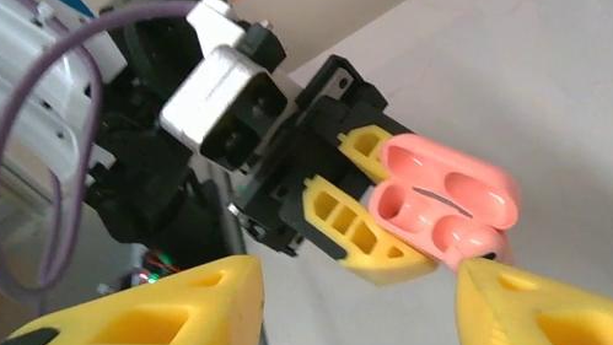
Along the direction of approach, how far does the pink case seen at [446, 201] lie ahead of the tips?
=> 3.3 inches forward.
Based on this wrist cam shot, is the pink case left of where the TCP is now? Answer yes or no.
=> no
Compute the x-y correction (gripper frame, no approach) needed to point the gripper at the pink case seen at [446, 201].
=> 1.4 inches right, then 1.8 inches down.
